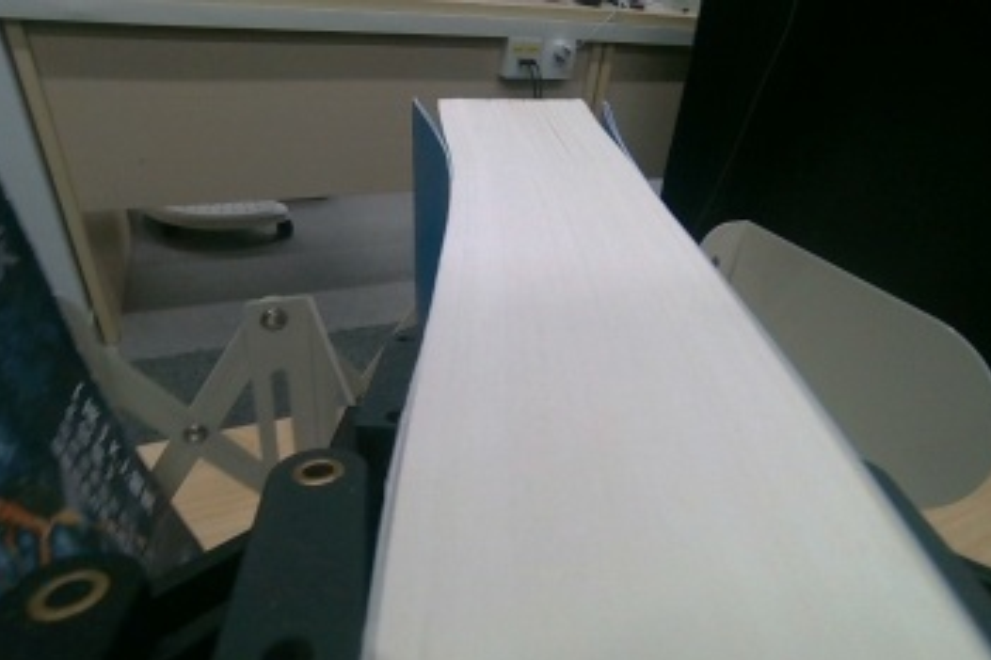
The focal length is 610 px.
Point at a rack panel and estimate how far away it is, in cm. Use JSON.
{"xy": [865, 382], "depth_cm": 24.7}
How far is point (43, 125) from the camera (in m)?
1.120
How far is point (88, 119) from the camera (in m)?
1.151
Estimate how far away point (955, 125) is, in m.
1.070
